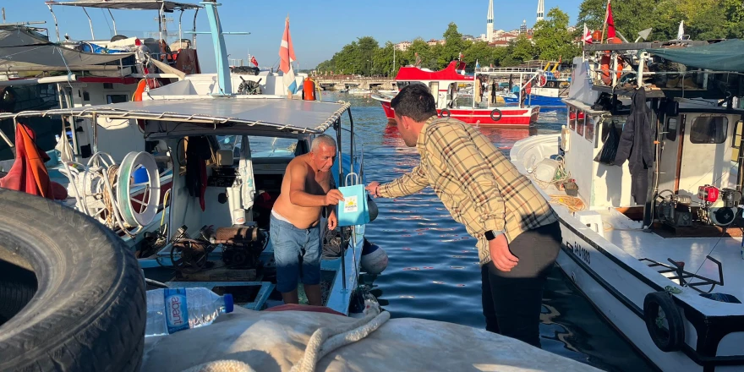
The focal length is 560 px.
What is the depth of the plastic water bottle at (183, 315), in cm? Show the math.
Edge pixels: (146, 313), (232, 309)
True size ~ 37.9 cm
Apparent size = sqrt((232 - 146)**2 + (313 - 309)**2) = 86 px
Depth = focal length * true size / apparent size = 560 * 37.9 / 86 = 246.8 cm
